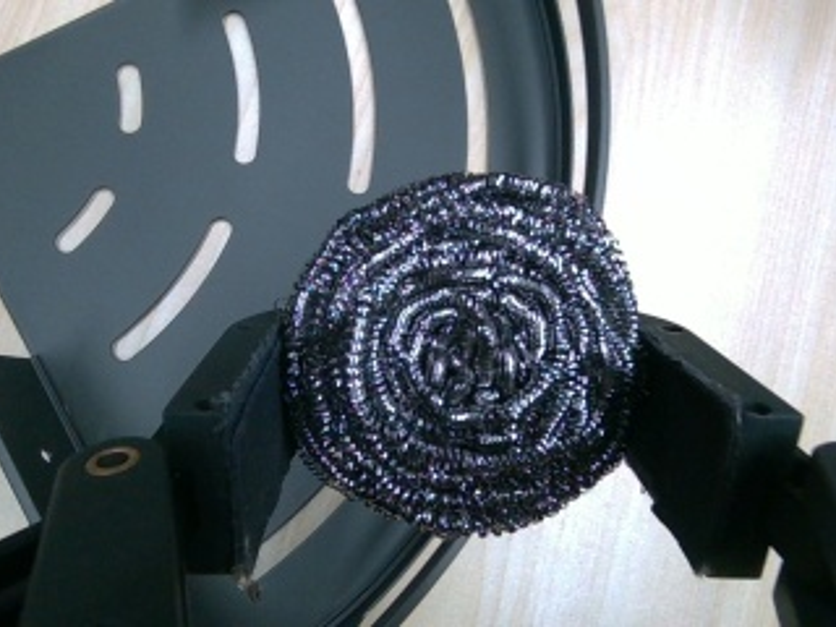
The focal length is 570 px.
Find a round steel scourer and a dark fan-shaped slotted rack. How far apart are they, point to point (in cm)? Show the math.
Round steel scourer: pixel (461, 320), depth ~ 6.9 cm
Dark fan-shaped slotted rack: pixel (27, 142), depth ~ 19.1 cm
Difference in the image plane ~ 14.7 cm
Depth difference = 19.1 - 6.9 = 12.2 cm
Total distance = sqrt(difference in the image plane**2 + depth difference**2) = sqrt(14.7**2 + 12.2**2) = 19.1 cm
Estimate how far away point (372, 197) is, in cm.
19.6
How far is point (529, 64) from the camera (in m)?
0.20
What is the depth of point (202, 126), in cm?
19.6
